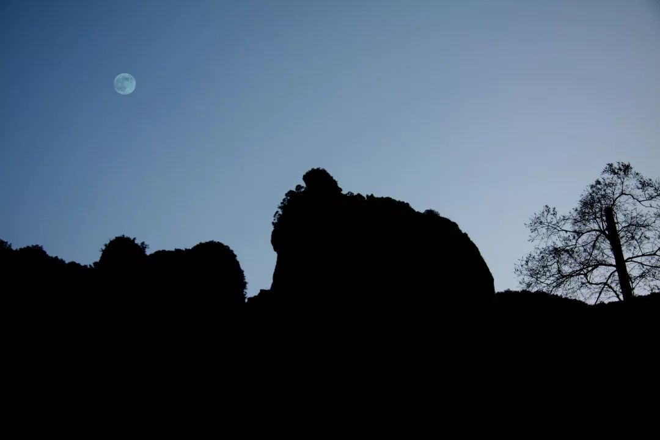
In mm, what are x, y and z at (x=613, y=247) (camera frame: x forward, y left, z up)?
(25766, -20138, -1973)

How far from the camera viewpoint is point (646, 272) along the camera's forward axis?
24.4 meters

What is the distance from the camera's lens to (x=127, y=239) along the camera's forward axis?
48.8 feet

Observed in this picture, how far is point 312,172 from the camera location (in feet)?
55.8

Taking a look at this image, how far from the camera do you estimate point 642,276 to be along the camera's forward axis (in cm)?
2452

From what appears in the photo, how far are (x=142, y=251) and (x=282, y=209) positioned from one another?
616 cm

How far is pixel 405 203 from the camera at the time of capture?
54.6 ft

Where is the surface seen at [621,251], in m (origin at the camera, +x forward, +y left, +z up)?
(25.61, -20.58, -2.22)

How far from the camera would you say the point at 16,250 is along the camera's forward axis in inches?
485

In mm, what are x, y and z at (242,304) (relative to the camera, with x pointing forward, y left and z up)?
(16766, 4020, -3879)

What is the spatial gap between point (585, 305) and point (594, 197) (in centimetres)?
1009

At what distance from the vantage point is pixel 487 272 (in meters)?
19.1

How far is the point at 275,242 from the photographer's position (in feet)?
54.2

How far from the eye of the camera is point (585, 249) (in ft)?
86.7
